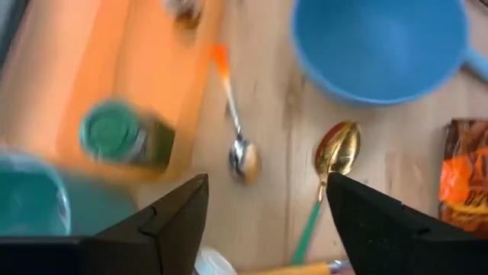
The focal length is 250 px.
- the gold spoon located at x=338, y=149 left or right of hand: right
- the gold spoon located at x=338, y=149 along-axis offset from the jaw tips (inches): 4.9
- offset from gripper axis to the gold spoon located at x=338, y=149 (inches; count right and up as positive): 3.1, -1.4
